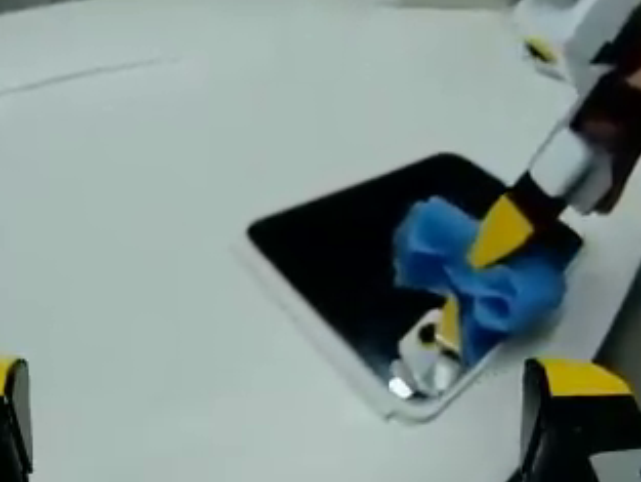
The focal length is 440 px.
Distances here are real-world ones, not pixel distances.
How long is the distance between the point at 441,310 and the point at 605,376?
152mm

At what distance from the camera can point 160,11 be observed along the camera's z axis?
2.583 ft

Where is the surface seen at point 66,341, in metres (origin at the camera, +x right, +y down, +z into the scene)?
(-0.129, 0.058, 0.195)

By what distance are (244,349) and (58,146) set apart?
0.877 ft

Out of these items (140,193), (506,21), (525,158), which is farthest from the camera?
(506,21)

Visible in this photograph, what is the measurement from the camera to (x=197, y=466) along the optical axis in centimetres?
16.4

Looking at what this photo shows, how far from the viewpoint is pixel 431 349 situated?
22.5 centimetres

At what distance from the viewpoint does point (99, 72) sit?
0.477 meters

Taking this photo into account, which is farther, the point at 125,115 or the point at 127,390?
the point at 125,115

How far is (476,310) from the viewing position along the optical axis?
22.9 cm

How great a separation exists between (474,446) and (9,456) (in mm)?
191

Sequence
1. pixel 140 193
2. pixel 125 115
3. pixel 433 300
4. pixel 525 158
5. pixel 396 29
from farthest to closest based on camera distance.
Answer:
pixel 396 29, pixel 525 158, pixel 125 115, pixel 140 193, pixel 433 300

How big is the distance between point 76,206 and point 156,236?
0.072 m

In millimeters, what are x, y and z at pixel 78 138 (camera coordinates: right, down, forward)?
(-222, -89, 347)

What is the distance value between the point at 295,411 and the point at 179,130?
0.948ft

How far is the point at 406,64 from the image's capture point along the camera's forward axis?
62.8cm

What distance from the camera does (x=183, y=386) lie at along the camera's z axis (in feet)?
0.631

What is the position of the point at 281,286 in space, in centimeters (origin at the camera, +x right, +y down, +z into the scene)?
(-2.2, 2.6, 25.1)

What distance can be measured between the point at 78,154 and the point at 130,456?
0.886 feet

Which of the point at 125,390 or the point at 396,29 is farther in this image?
the point at 396,29

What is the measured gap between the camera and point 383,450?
0.597 feet

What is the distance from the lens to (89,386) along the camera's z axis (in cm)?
18.0

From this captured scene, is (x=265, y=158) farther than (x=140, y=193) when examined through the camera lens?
Yes
